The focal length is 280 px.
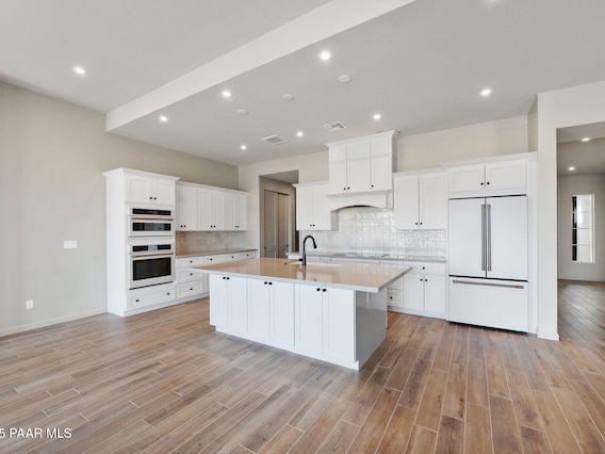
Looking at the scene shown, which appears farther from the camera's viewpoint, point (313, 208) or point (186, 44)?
point (313, 208)

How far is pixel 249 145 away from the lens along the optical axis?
536cm

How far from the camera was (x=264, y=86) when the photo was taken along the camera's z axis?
315cm

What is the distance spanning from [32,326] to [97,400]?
253 centimetres

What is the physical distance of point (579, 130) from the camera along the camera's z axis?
10.9ft

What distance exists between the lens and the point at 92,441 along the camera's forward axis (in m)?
1.78

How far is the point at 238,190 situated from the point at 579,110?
5936 millimetres

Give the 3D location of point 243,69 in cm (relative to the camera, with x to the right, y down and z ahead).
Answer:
(-59, -158, 284)

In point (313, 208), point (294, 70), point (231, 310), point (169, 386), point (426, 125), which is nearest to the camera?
point (169, 386)

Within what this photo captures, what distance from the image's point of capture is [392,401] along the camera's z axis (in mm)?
2131

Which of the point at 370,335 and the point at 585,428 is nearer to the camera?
the point at 585,428

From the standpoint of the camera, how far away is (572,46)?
247cm

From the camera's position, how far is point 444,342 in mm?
3236

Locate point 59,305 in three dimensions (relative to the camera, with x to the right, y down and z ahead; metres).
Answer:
(-3.41, 1.10, 4.04)

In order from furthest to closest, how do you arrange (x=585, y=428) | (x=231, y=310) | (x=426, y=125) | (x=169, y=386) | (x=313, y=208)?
(x=313, y=208), (x=426, y=125), (x=231, y=310), (x=169, y=386), (x=585, y=428)

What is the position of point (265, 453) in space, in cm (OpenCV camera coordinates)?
(-21, 132, 166)

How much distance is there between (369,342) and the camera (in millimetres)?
2850

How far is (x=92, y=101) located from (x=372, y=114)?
4.00 meters

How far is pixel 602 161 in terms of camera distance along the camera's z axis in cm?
565

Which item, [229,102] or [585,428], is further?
[229,102]

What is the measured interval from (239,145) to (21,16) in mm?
3118

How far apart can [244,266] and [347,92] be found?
2.42 m

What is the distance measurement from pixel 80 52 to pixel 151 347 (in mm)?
3221
